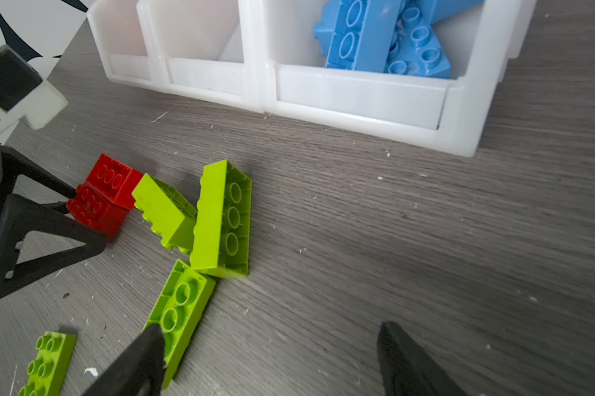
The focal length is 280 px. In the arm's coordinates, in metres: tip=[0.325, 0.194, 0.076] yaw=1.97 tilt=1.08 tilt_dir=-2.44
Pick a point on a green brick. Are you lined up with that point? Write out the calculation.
Green brick: pixel (181, 309)
Spot straight below the gripper: (332, 342)
Gap right in the picture ≈ -0.094 m
Gap up in the picture ≈ 0.019 m
Picture right, in the arm's axes = (cos(yaw), sin(yaw)) = (cos(1.97), sin(1.97)) = (-0.389, 0.921)
Picture up, in the arm's axes = (-sin(yaw), cos(yaw)) = (-0.921, -0.389)
Move = gap right × picture right + gap up × picture up = -0.094 × (-0.389, 0.921) + 0.019 × (-0.921, -0.389) = (0.019, -0.094) m
Goal = tip + move = (0.325, 0.194) + (0.019, -0.094) = (0.344, 0.100) m
Distance to move = √(0.019² + (-0.094)²) = 0.096 m
Lined up (within 0.02 m)? 0.096 ≥ 0.02, so no
